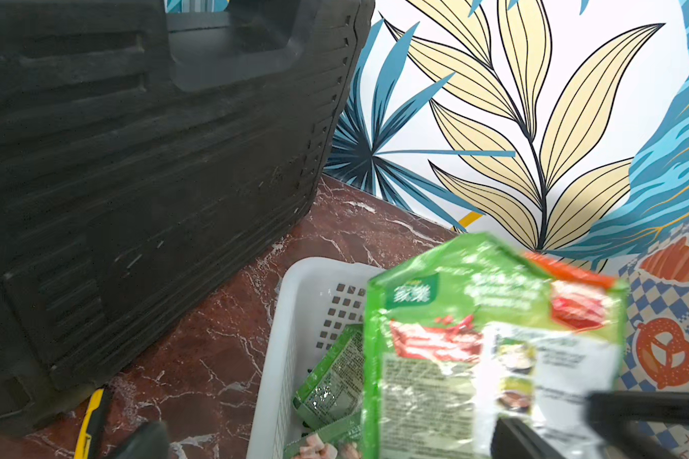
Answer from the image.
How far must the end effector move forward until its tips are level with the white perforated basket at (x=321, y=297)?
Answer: 7.6 in
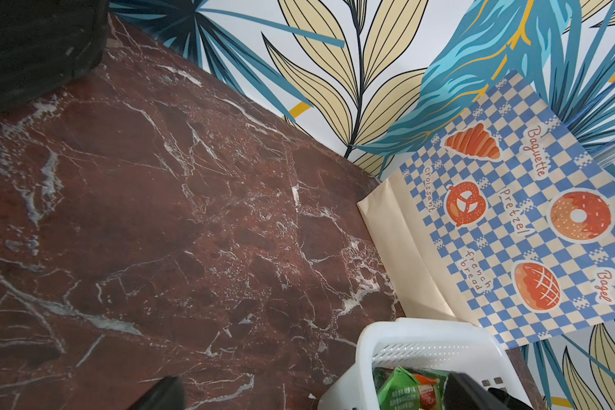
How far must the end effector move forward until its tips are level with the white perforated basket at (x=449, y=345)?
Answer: 5.9 in
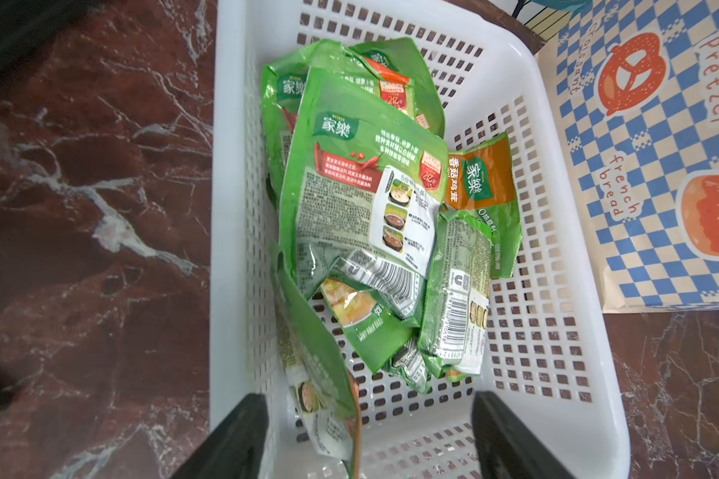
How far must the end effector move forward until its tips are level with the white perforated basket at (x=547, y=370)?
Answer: 4.3 in
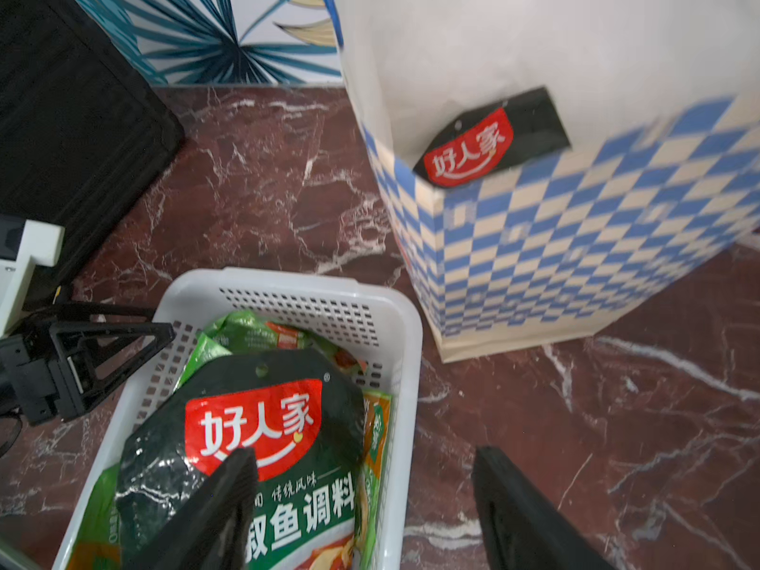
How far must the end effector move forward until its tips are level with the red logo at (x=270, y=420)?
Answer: 4.0 in
